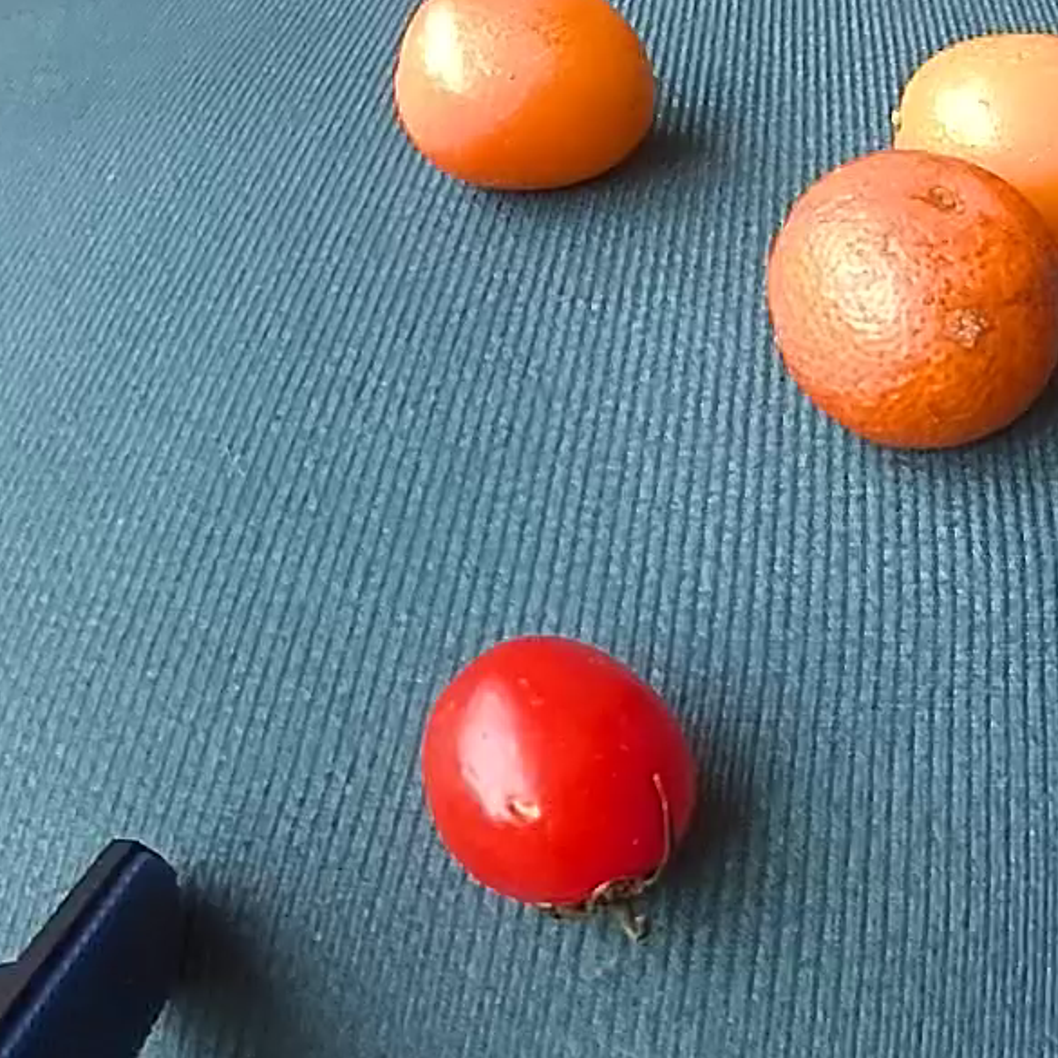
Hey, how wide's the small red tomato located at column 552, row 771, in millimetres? 27 mm
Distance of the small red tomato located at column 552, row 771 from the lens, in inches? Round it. The small red tomato located at column 552, row 771 sits about 4 in away.
